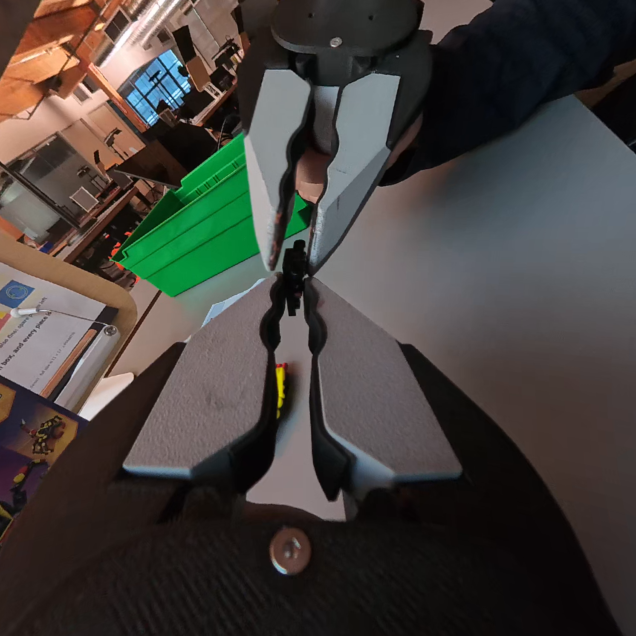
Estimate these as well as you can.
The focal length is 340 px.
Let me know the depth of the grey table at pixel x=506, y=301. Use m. Its depth is about 0.200 m.
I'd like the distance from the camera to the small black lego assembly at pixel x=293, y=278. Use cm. It's roughly 13.6 cm from the lens.
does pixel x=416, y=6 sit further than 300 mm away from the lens no
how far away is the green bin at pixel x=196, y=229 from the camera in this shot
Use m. Estimated at 0.417 m.
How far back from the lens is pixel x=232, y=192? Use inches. Somewhere near 14.6 in.
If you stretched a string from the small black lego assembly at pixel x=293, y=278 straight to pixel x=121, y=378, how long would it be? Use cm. Best guess: 39.0 cm.
